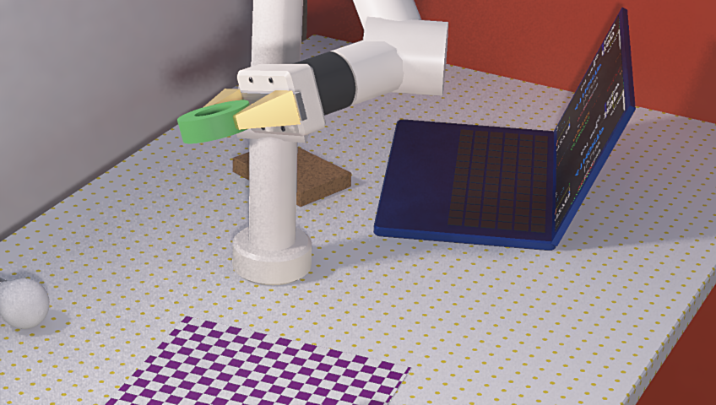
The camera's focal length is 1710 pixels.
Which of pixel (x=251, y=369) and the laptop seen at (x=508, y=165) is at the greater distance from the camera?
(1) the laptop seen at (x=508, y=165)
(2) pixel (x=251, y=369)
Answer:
1
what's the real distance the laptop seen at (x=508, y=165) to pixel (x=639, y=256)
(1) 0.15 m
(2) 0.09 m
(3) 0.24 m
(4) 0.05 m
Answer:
3
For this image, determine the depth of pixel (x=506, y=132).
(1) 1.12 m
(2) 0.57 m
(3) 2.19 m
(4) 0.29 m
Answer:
3
